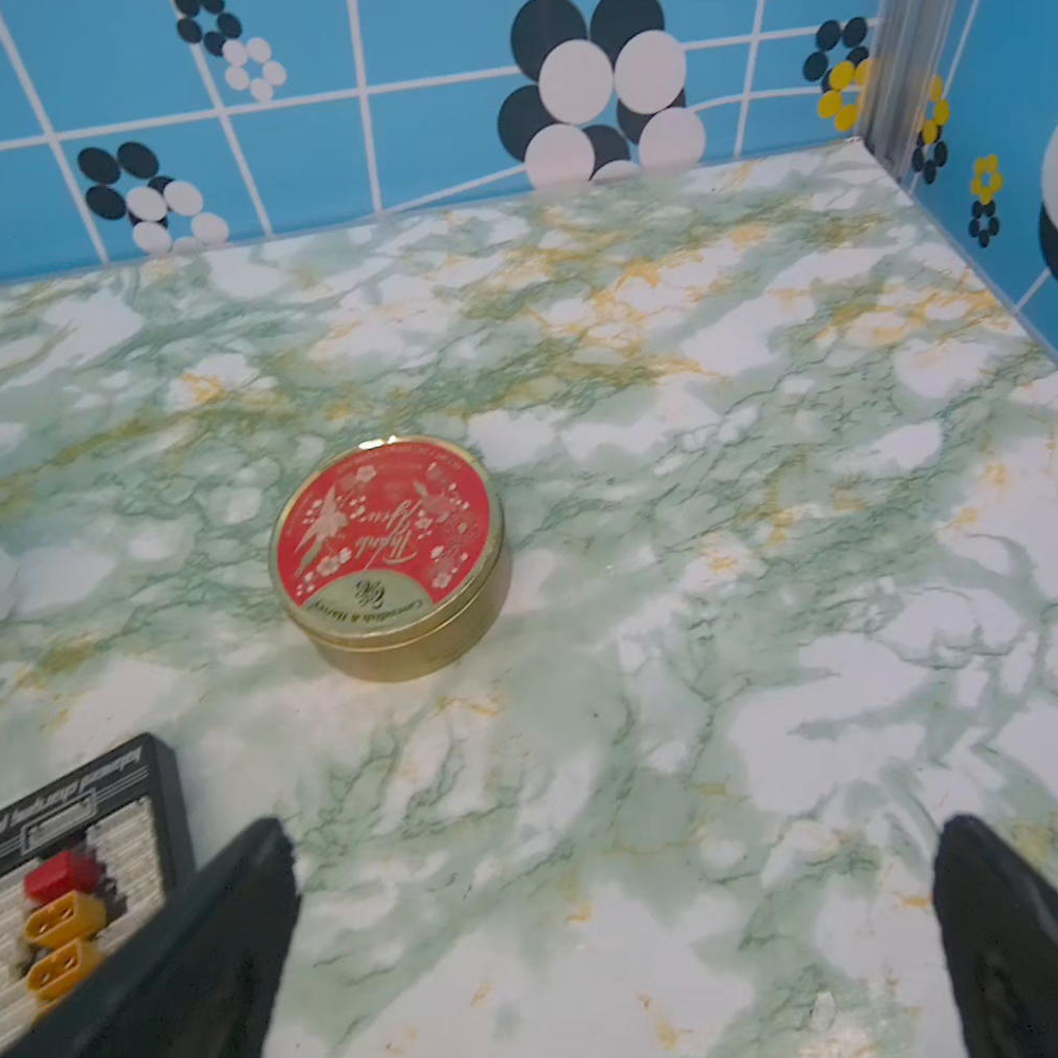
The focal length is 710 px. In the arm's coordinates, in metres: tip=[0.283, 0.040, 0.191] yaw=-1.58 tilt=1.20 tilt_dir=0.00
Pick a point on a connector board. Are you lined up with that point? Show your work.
Connector board: at (57, 882)
Going straight down, the gripper lands at: (620, 1017)
Error right in the image: about -0.186 m
Error up in the image: about 0.034 m
Image right, in the arm's axes = (cos(yaw), sin(yaw)) = (cos(-1.58), sin(-1.58)) = (-0.009, -1.000)
Image up, in the arm's axes = (-sin(yaw), cos(yaw)) = (1.000, -0.009)
Move = error right * image right + error up * image up = -0.186 * (-0.009, -1.000) + 0.034 * (1.000, -0.009) = (0.036, 0.186) m
Target = tip + move = (0.283, 0.040) + (0.036, 0.186) = (0.319, 0.226) m
Length of the move = sqrt(0.036^2 + 0.186^2) = 0.189 m
Lined up (within 0.02 m)? 0.189 >= 0.02, so no
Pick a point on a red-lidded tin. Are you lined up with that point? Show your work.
Red-lidded tin: at (390, 553)
Going straight down, the gripper lands at: (620, 1017)
Error right in the image: about -0.090 m
Error up in the image: about 0.143 m
Image right, in the arm's axes = (cos(yaw), sin(yaw)) = (cos(-1.58), sin(-1.58)) = (-0.009, -1.000)
Image up, in the arm's axes = (-sin(yaw), cos(yaw)) = (1.000, -0.009)
Move = error right * image right + error up * image up = -0.090 * (-0.009, -1.000) + 0.143 * (1.000, -0.009) = (0.144, 0.089) m
Target = tip + move = (0.283, 0.040) + (0.144, 0.089) = (0.427, 0.129) m
Length of the move = sqrt(0.144^2 + 0.089^2) = 0.169 m
Lined up (within 0.02 m)? 0.169 >= 0.02, so no
